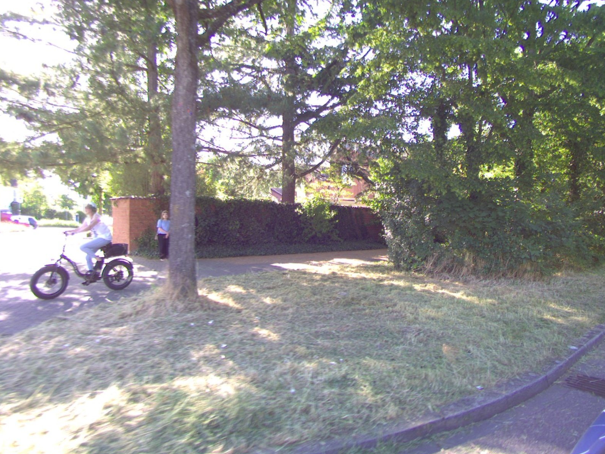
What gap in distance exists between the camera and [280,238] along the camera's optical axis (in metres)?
17.0

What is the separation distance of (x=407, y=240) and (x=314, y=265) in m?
3.06

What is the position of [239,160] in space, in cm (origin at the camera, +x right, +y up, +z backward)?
(-212, 215, -1279)

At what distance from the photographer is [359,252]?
15606mm

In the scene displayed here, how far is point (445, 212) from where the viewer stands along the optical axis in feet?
28.5

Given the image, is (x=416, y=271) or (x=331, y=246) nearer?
(x=416, y=271)

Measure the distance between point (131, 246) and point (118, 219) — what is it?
7.50m

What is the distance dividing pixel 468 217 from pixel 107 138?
877 centimetres

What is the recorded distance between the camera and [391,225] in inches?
404

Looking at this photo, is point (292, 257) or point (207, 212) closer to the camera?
point (292, 257)

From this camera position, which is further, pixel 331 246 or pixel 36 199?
pixel 36 199

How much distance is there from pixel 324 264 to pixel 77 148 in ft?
24.0

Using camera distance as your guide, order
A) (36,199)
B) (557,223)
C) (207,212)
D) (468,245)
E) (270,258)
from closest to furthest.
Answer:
(468,245) < (557,223) < (270,258) < (207,212) < (36,199)

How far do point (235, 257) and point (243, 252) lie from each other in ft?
3.44

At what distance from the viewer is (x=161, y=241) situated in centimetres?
1193

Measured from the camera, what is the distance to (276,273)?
9179 millimetres

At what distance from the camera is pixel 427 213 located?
8.95 meters

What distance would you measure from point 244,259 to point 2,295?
637cm

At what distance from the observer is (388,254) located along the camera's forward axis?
35.0ft

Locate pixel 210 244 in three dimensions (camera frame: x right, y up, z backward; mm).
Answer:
(-3422, -621, -14308)

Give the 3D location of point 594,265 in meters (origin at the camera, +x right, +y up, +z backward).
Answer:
(8.69, -1.11, -11.14)

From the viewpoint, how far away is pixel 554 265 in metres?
10.5

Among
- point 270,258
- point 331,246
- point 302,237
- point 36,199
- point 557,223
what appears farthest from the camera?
point 36,199
